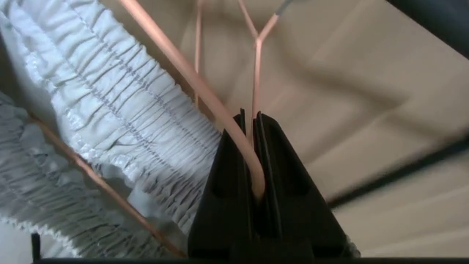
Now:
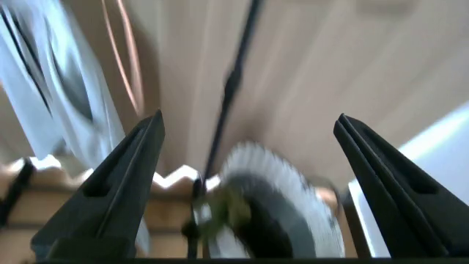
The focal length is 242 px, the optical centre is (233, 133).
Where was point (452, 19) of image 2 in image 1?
out of view
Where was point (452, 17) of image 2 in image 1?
out of view
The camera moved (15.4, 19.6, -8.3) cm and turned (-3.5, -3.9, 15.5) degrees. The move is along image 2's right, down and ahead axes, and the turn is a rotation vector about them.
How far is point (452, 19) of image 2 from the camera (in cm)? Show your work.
In image 1: out of view, so can't triangulate
Depth ~ 57.8 cm
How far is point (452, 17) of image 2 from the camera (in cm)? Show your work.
In image 1: out of view, so can't triangulate
Depth ~ 57.5 cm
